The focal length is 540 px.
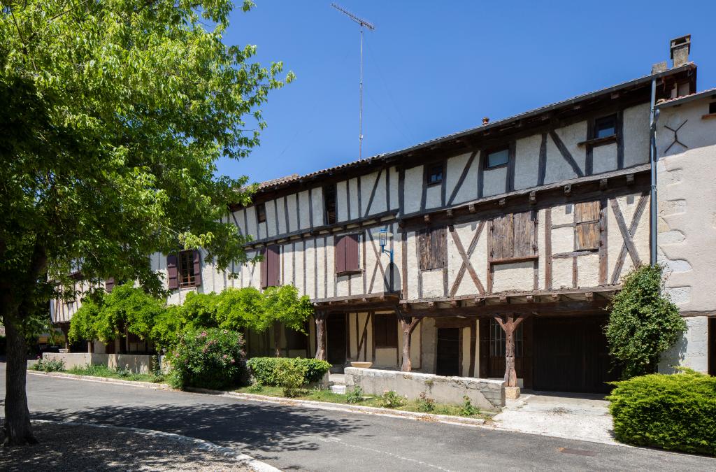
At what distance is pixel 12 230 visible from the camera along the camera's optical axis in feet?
22.2

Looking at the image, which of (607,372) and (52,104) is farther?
(607,372)

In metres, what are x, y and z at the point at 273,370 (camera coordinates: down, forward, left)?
(4.06, 16.31, 2.53)

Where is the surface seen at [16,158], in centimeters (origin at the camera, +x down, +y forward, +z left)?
(-90, 626, 394)

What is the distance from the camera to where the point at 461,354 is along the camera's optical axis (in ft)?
55.6

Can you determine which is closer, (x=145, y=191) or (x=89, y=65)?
(x=89, y=65)

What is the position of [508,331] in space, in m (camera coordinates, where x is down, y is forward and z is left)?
(2.40, 13.61, -3.78)

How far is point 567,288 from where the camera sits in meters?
12.7

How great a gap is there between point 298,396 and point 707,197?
10.7m

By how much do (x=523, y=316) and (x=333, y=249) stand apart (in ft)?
23.2

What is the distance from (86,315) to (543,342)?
20.2 meters

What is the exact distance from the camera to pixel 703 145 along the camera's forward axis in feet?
35.9

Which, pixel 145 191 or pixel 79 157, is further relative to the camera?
pixel 145 191

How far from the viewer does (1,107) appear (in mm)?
5273

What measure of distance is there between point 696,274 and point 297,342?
15.1 m

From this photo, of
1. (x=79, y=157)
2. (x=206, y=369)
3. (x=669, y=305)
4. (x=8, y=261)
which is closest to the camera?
(x=79, y=157)

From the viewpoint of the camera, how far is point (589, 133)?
41.7 feet

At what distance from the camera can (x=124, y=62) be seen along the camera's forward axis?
7.05 metres

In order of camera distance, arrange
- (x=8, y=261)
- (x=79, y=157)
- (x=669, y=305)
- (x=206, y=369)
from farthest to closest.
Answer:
(x=206, y=369) → (x=669, y=305) → (x=8, y=261) → (x=79, y=157)

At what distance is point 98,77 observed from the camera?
261 inches

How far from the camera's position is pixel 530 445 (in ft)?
29.2

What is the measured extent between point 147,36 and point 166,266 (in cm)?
1725

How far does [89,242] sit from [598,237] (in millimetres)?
10426
